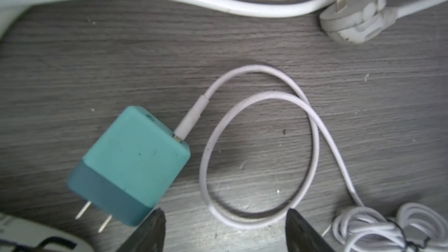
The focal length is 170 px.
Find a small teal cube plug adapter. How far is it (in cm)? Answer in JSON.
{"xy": [125, 173], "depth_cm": 7.7}
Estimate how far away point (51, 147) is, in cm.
9.6
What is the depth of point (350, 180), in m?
0.142
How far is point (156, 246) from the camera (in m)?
0.086
